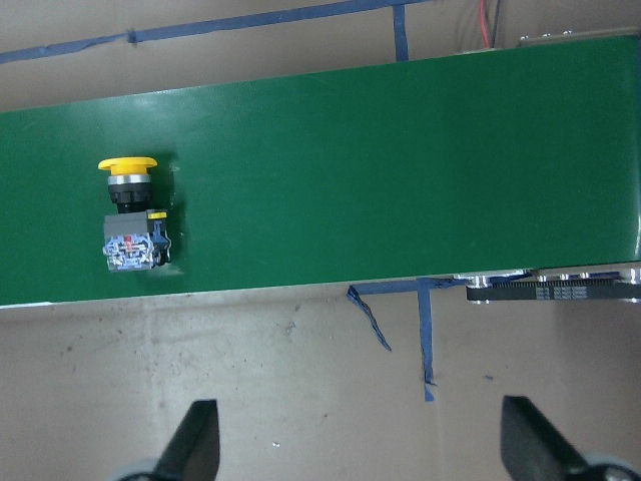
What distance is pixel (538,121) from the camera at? Around 319 mm.
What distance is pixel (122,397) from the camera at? Around 435 mm.
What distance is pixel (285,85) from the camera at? Around 334 mm.
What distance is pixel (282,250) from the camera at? Around 341 mm.
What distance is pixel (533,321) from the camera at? Around 393 mm.
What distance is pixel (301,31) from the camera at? Around 400 mm.
